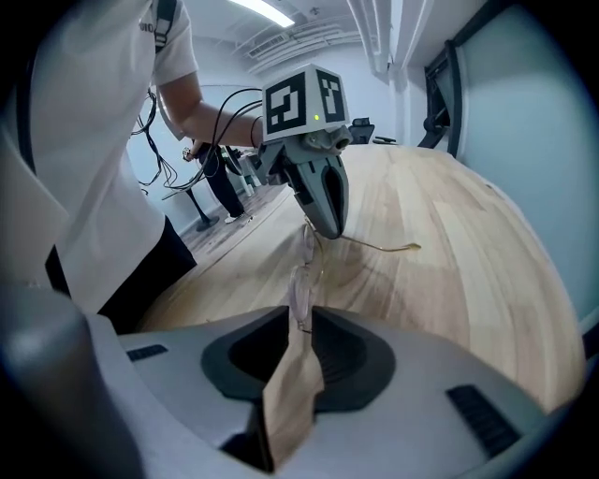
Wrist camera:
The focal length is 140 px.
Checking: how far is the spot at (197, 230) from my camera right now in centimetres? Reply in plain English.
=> The spot at (197, 230) sits about 184.3 cm away.
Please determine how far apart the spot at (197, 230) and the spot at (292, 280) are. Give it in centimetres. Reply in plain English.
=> My estimate is 230.2 cm.
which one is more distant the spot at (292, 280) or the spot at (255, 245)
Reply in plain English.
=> The spot at (255, 245) is the farther one.
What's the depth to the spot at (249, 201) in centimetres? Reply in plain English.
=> 222.1 cm.
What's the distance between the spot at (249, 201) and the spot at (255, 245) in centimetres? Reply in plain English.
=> It's about 221.8 cm.
